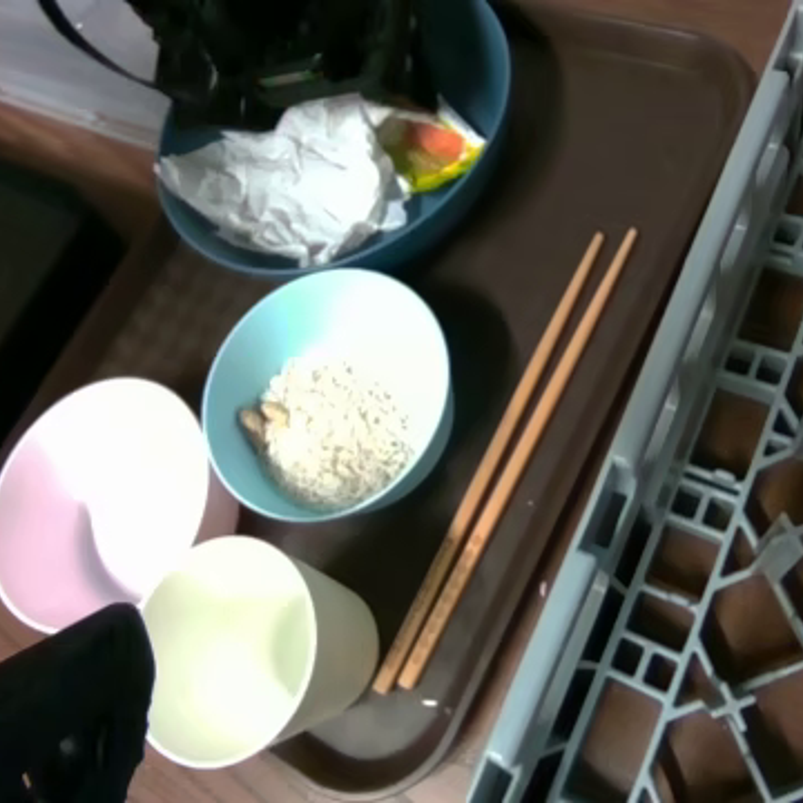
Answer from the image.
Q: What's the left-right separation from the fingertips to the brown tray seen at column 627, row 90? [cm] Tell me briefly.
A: For the brown tray seen at column 627, row 90: 7.0 cm right.
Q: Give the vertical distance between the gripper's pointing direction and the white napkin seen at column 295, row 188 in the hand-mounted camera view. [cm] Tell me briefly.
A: Approximately 1.2 cm up.
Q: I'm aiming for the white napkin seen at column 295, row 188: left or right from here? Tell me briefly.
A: Left, judging by the image.
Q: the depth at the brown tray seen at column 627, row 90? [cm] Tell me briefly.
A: The camera is 39.5 cm from the brown tray seen at column 627, row 90.
